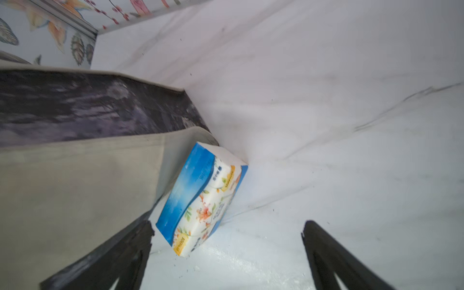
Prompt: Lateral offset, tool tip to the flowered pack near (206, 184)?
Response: 2.7cm left

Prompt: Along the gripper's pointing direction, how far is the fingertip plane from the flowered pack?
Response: around 10.0cm

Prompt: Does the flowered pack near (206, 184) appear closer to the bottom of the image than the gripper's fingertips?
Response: no

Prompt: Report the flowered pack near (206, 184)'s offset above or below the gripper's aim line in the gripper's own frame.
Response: 5.4cm down

